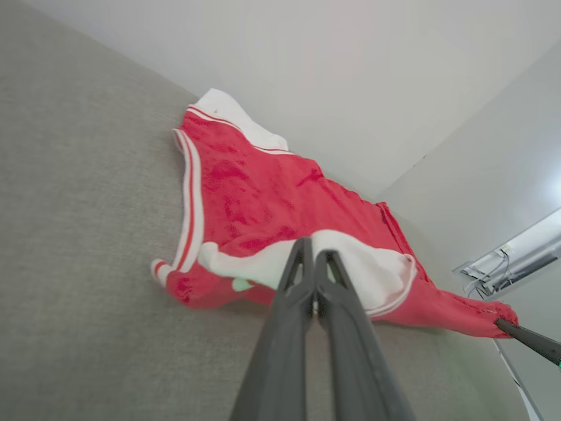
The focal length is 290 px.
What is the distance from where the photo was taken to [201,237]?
0.23 meters

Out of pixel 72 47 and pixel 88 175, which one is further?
pixel 72 47

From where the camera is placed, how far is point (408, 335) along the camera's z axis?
12.39 inches

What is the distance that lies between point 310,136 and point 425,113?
315mm

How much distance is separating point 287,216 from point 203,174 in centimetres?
9.3

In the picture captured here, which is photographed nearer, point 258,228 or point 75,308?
point 75,308

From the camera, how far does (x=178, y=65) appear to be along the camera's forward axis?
533 millimetres

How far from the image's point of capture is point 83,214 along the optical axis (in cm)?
18.9

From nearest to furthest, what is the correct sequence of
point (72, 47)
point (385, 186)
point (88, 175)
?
point (88, 175), point (72, 47), point (385, 186)

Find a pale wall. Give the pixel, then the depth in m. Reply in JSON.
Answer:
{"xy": [350, 87], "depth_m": 0.617}

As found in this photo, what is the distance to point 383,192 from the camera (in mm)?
945

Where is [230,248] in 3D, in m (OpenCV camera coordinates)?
(-0.037, 0.028, 0.224)

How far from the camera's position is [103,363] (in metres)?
0.15

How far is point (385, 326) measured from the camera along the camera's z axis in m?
0.30

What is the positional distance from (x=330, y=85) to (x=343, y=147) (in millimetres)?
183

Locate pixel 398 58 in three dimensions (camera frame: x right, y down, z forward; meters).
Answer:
(0.253, -0.327, 0.581)

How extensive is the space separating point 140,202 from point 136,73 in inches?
7.33

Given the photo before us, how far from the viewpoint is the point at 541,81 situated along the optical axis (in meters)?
0.66
